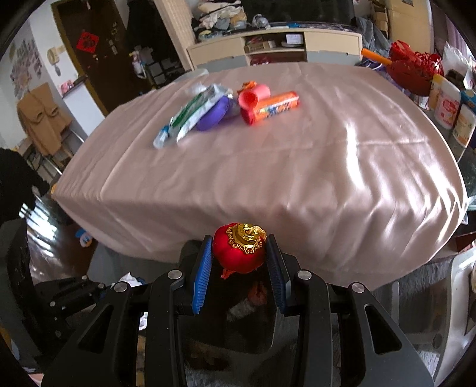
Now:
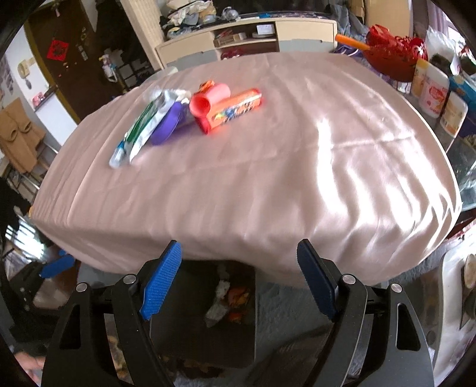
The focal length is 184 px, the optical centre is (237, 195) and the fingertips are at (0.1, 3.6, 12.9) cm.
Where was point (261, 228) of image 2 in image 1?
[301, 200]
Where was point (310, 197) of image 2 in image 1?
[341, 180]
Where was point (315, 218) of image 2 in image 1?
[345, 196]
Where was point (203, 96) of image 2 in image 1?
[251, 92]
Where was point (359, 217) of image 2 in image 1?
[380, 199]
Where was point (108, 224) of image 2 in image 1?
[150, 196]
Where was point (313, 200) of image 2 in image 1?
[343, 182]
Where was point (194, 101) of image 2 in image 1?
[243, 95]
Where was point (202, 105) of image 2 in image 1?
[249, 100]
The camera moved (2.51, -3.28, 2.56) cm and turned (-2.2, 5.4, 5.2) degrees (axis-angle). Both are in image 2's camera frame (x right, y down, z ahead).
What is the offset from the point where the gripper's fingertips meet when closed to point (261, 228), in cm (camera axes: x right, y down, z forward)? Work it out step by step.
Match in image 1: (301, 200)
Lens distortion: small
With the camera's turn undone = (301, 200) rotated by (2.2, -5.4, -5.2) degrees = (282, 188)
Parallax in y = 188 − 228 = -40 px
Pixels from centre = 188 − 195 = -7 px
Depth = (focal length × move down − pixels from centre × move ahead) ÷ parallax = (184 × (-3.28) − (-7) × 2.56) ÷ (-40) = (-603.52 − (-17.92)) ÷ (-40) = -585.6 ÷ (-40) = 14.6 cm
Right of the camera = (x − centre x) × depth ÷ focal length = (261 − 237) × 14.6 ÷ 184 = 1.9 cm
Down from the camera = (y − centre y) × depth ÷ focal length = (228 − 195) × 14.6 ÷ 184 = 2.6 cm
Offset = (right, down, depth) − fingertips = (1.9, 2.6, 14.6) − (0.1, 3.6, 12.9) = (1.8, -1.0, 1.7) cm
Between the fingers? no
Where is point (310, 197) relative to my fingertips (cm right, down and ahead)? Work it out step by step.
Match in image 1: (341, 180)
Lens distortion: too large to triangulate
Estimated depth ≈ 14.8 cm
Right of the camera ≈ 6.3 cm
Down from the camera ≈ 0.2 cm
Offset = (right, down, depth) − fingertips = (6.3, 0.2, 14.8) − (0.1, 3.6, 12.9) = (6.2, -3.4, 1.9) cm
Between the fingers? no
